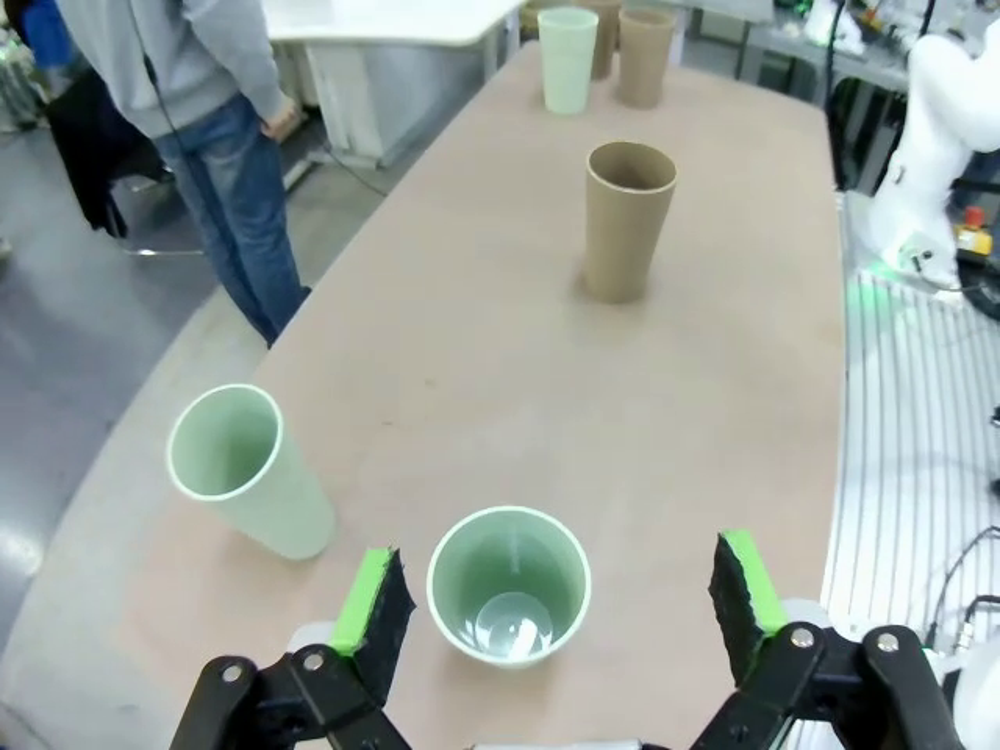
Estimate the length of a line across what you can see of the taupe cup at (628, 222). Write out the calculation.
Actual size ≈ 7.3 cm
Opposite edges: (585, 221), (662, 223)
Apparent size = √((662 − 585)² + (223 − 221)²) = 77 px
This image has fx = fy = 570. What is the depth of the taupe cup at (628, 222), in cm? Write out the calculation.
Depth = focal length × actual size ÷ apparent size = 570 × 7.3 ÷ 77 = 54.0 cm
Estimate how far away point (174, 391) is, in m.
1.68
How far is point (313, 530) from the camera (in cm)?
43.0
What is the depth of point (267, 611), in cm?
43.1
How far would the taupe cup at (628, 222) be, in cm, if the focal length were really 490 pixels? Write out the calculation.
Depth = focal length × actual size ÷ apparent size = 490 × 7.3 ÷ 77 = 46.5 cm
